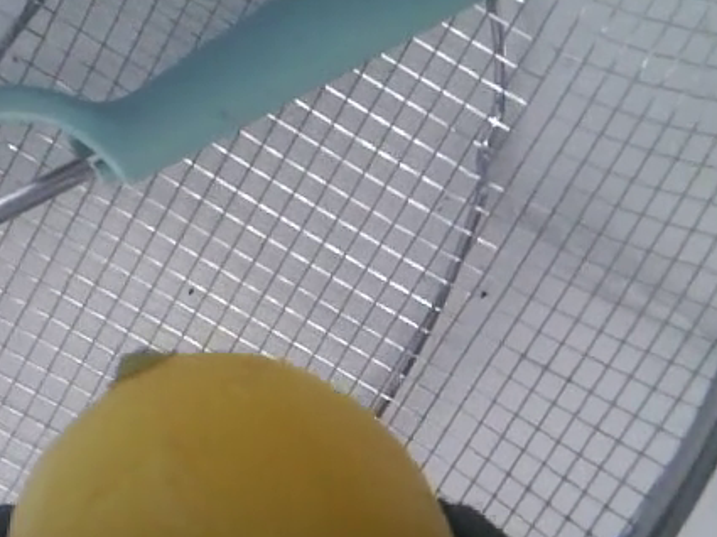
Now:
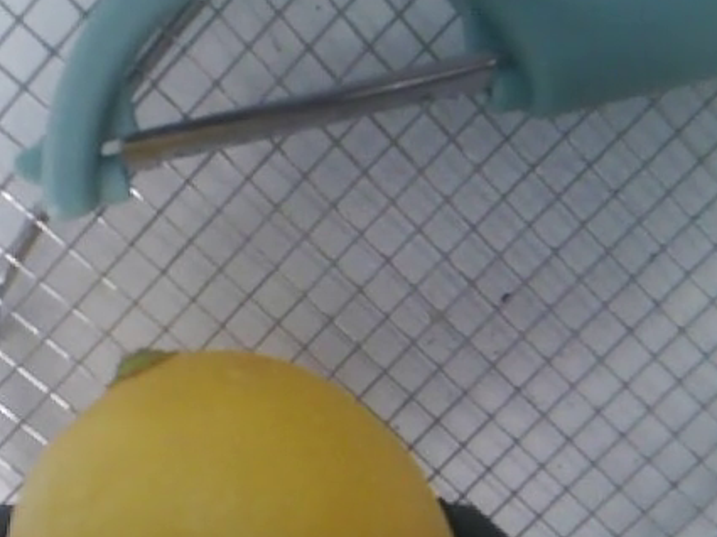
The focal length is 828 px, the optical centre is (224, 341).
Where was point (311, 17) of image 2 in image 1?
[0, 155]
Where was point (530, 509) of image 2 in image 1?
hidden
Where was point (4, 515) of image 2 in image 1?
on the gripper
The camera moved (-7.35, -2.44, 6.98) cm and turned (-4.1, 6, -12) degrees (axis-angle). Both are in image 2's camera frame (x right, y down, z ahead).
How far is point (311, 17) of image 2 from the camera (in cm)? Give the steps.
Match in image 1: (0, 155)
Lens distortion: small
Corrected for the turn = (0, 155) rotated by (4.1, -6, 12) degrees = (-48, 30)
Disparity in x = -48 - 311 = -359 px
Pixels from centre = -48 - 224 = -272 px
Depth = (focal length · move right - pixels from centre · move ahead) / disparity = (828 · (-7.35) - (-272) · 6.98) / (-359) = (-6085.8 - (-1898.56)) / (-359) = -4187.24 / (-359) = 11.7 cm
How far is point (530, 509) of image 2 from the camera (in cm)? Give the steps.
Match in image 1: hidden, so can't triangulate
Depth ≈ 14.4 cm
